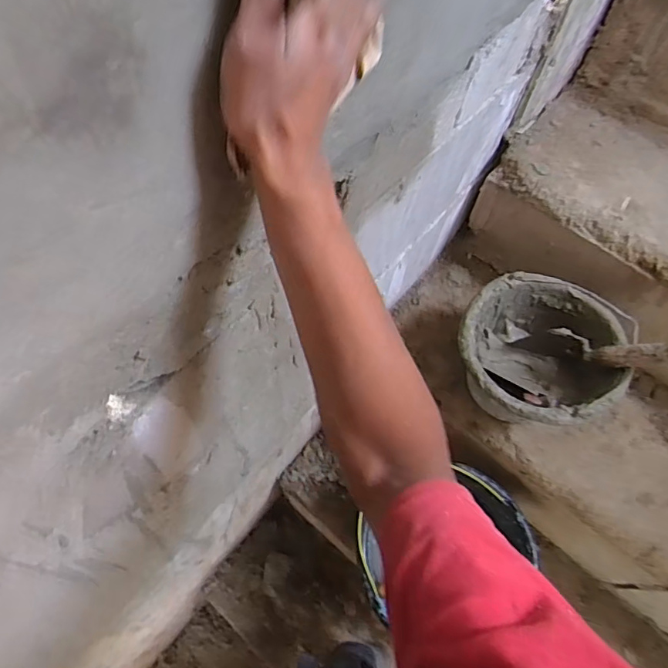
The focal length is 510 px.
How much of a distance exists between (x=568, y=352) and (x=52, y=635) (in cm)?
83.6

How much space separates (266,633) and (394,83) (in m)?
1.165

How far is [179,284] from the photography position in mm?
391

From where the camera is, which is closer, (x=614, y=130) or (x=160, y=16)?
(x=160, y=16)

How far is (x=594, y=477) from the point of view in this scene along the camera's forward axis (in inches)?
33.64

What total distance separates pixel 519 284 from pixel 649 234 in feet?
0.713

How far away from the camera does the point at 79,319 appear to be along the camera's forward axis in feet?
1.054

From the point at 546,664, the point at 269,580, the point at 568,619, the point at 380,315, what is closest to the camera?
the point at 546,664

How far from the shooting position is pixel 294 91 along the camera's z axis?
11.34 inches

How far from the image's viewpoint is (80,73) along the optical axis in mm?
229

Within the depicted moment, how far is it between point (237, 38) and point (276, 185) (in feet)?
0.264

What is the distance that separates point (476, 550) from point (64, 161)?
12.31 inches

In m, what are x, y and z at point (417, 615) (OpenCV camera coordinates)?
(0.046, 0.158, 0.289)

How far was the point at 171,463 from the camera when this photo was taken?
599 millimetres

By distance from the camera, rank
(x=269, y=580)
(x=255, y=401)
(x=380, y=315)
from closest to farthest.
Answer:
1. (x=380, y=315)
2. (x=255, y=401)
3. (x=269, y=580)

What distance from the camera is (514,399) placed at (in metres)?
0.766

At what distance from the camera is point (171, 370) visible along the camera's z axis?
0.481m

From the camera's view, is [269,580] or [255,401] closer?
[255,401]

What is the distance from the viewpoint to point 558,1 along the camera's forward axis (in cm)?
74.1

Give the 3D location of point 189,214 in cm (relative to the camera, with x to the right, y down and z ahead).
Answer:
(-10.0, -8.2, 34.7)

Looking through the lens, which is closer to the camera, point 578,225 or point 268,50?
point 268,50

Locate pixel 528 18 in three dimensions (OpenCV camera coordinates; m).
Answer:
(0.254, -0.414, 0.679)

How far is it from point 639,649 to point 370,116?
1089mm
